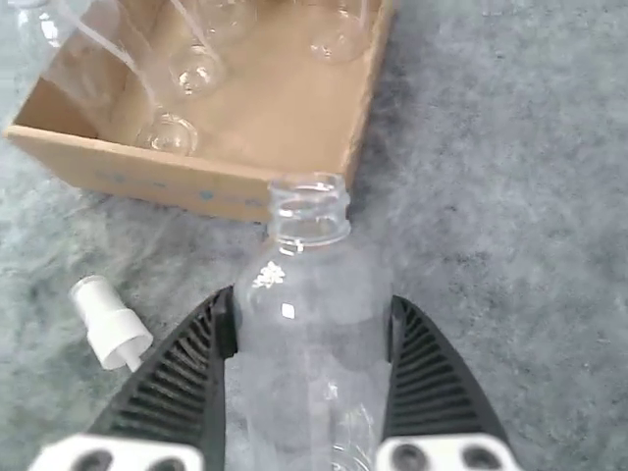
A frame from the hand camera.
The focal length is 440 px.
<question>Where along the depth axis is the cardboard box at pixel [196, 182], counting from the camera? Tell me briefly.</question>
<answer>It's about 7.8 in away.</answer>
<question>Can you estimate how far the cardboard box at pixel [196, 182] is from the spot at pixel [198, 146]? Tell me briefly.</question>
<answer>Somewhere around 2.7 in.</answer>
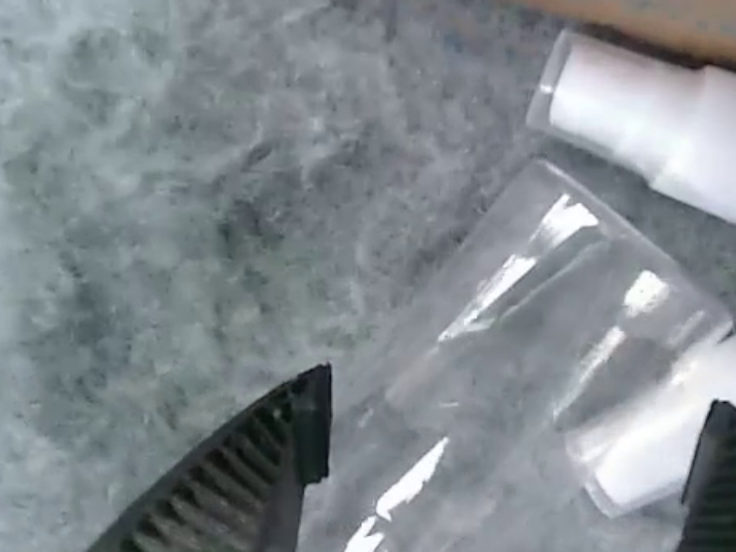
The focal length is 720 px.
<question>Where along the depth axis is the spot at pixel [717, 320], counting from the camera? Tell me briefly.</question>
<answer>It's about 5.3 in away.</answer>
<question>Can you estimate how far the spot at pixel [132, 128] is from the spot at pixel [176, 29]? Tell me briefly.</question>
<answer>Somewhere around 0.9 in.</answer>
